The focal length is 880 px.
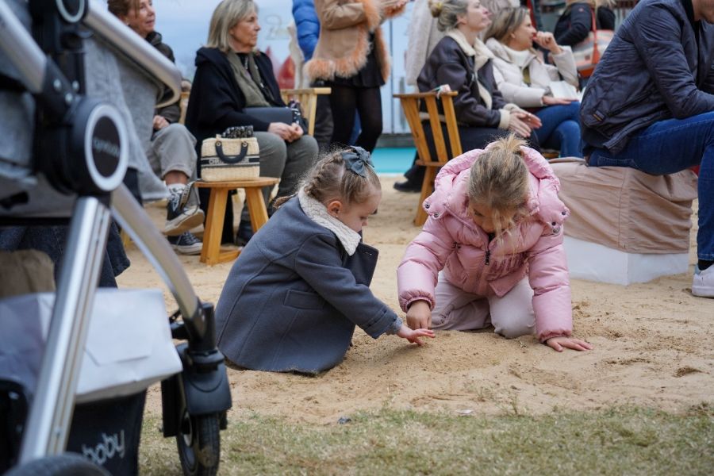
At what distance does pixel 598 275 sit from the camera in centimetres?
436

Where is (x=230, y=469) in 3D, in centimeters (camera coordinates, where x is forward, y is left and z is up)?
(205, 29, -54)

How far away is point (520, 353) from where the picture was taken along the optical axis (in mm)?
3029

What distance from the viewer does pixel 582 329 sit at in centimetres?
334

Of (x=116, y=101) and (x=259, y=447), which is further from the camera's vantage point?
(x=259, y=447)

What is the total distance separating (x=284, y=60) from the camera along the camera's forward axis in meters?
10.6

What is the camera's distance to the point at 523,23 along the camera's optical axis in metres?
6.39

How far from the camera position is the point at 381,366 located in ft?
9.66

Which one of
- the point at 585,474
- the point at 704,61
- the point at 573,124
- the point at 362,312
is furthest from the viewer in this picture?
the point at 573,124

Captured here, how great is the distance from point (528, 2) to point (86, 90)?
651 cm

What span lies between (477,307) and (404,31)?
8.39 m

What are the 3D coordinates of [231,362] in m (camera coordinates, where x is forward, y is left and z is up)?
(3.02, 0.43, -0.42)

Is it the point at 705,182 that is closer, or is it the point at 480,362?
the point at 480,362

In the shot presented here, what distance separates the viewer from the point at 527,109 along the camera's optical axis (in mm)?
6383

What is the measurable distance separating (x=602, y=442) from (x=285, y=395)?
966mm

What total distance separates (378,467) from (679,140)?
2657 millimetres

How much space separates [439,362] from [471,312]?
0.64 metres

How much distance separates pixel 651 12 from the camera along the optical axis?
411cm

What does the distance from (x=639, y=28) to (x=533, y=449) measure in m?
2.65

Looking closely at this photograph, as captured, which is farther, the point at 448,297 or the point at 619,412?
the point at 448,297

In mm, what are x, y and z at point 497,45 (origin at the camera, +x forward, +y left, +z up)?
(6426, -1024, 1398)

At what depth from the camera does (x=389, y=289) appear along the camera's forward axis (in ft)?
13.8

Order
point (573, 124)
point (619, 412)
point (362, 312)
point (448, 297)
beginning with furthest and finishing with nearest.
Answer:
point (573, 124)
point (448, 297)
point (362, 312)
point (619, 412)
